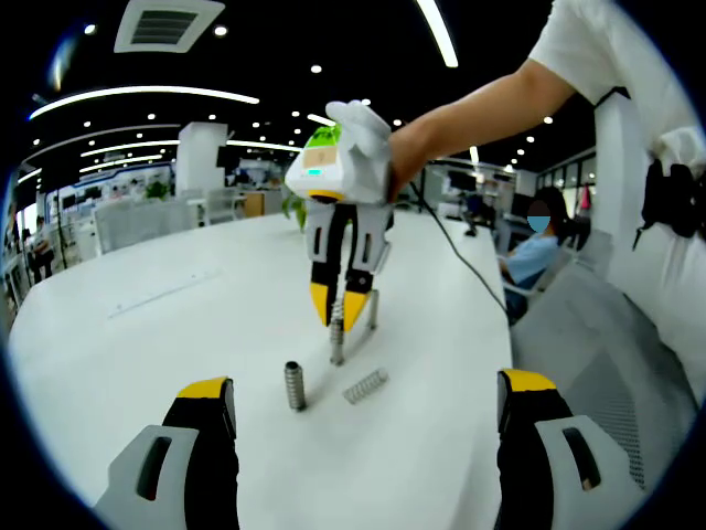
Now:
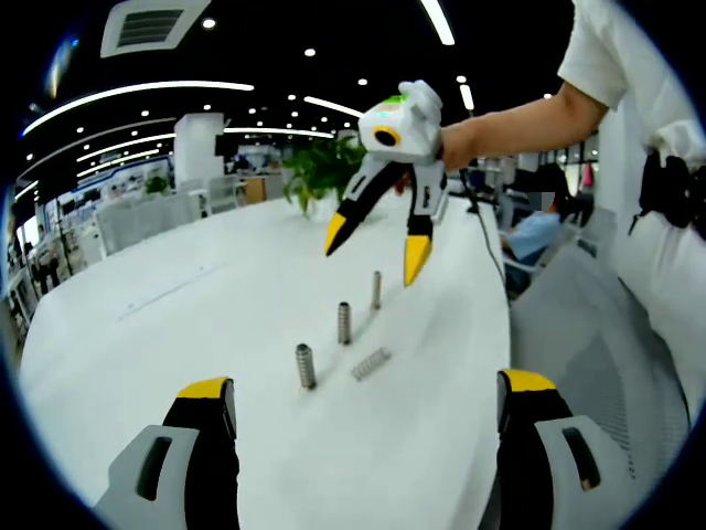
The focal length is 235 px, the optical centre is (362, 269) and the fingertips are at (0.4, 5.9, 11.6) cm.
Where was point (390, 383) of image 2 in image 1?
[387, 406]
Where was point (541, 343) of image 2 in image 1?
[543, 363]
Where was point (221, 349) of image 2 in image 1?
[210, 355]
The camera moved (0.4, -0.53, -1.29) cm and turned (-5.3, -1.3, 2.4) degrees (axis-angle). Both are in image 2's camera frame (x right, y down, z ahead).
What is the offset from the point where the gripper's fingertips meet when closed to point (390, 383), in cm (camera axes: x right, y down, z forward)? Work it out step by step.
Same point in image 1: (387, 406)
Lens distortion: too large to triangulate
Depth ≈ 22.7 cm
Right of the camera ≈ 3.1 cm
Down from the camera ≈ 12.1 cm
From the fingertips = (right, down, depth) - fingertips = (3.1, 12.1, 22.7) - (0.4, 5.9, 11.6) = (2.7, 6.2, 11.1) cm
Between the fingers? no
